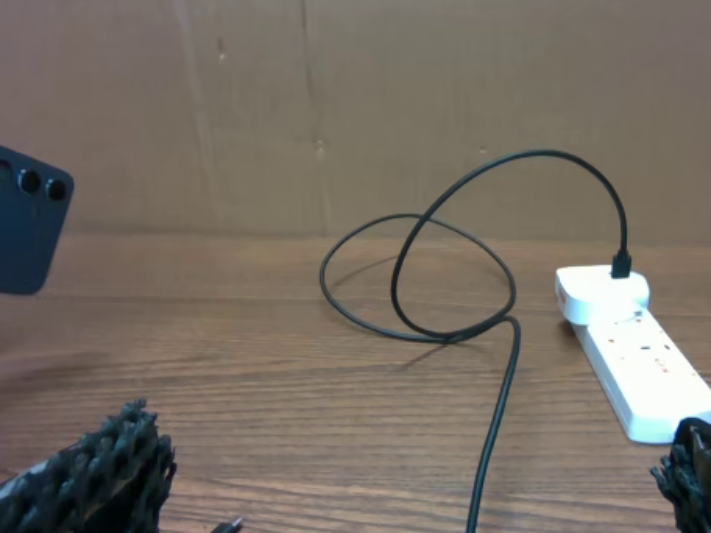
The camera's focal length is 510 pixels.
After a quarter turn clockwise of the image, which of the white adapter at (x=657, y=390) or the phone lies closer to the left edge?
The white adapter.
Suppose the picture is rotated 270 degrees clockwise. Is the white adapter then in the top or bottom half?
Top.
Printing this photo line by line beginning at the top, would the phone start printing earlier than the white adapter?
Yes.
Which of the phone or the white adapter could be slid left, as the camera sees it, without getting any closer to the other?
The phone.
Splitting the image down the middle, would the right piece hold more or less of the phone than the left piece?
Less.
